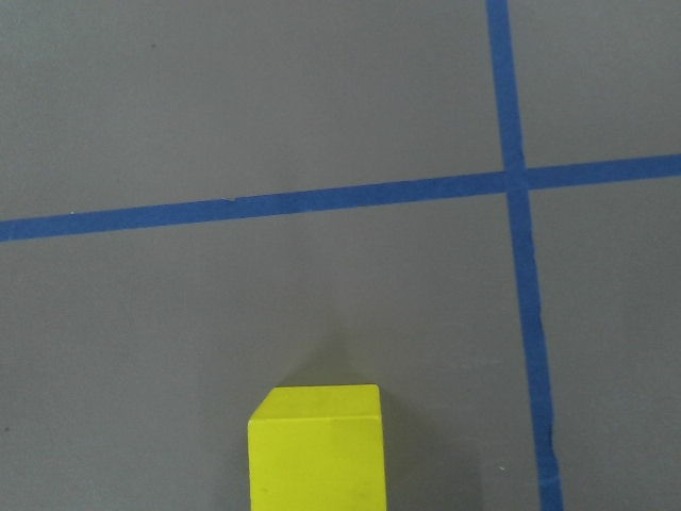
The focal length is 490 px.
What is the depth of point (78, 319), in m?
0.237
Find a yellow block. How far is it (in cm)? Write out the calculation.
Location: (315, 437)
Opposite edges: (249, 451), (382, 447)
Size in the image = √((382 − 249)² + (451 − 447)²) = 133 px
Physical size ≈ 4.8 cm
Depth = focal length × physical size / size in the image = 490 × 4.8 / 133 = 17.7 cm
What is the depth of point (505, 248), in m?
0.227
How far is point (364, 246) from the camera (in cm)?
23.0
